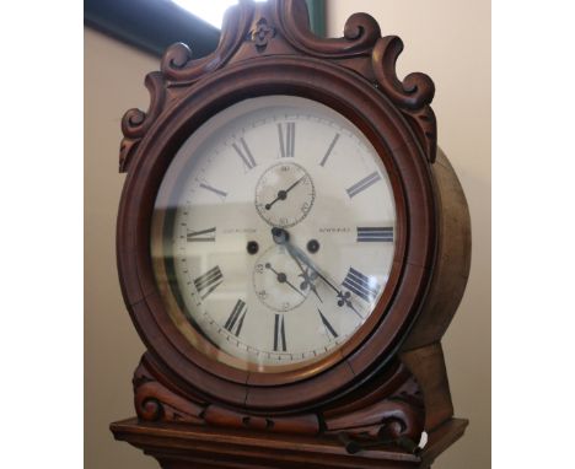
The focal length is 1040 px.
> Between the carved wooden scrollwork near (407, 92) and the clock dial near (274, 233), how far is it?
around 0.8 ft
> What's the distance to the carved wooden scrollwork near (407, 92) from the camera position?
around 4.0 ft
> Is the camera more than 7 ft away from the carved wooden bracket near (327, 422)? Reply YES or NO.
NO
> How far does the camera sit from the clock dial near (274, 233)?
around 4.2 ft
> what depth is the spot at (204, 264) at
around 4.4 ft
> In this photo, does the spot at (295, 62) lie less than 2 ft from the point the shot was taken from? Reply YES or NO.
NO
